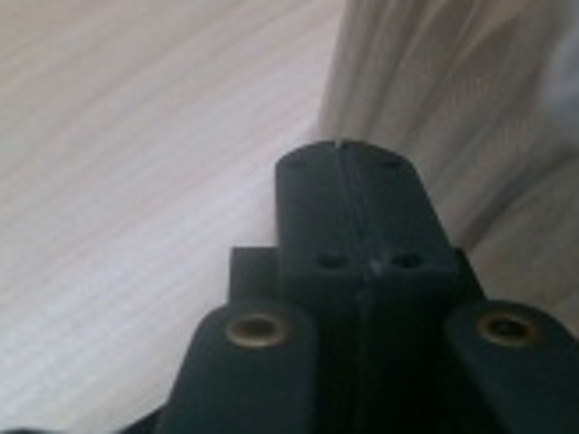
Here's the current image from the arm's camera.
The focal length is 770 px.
For this image, is the camera closer to the surface at (421,326) or not, when compared with the surface at (90,167)? yes
Which one is farther, camera-wise: the surface at (51,89) or the surface at (400,340)? Reply in plain English. Comparing the surface at (51,89) with the surface at (400,340), the object at greater depth is the surface at (51,89).
How much further from the camera does the surface at (12,262) appear to be than the surface at (358,396) in centimetres? Reply in plain English. The surface at (12,262) sits deeper in the scene than the surface at (358,396), by 16.8cm.
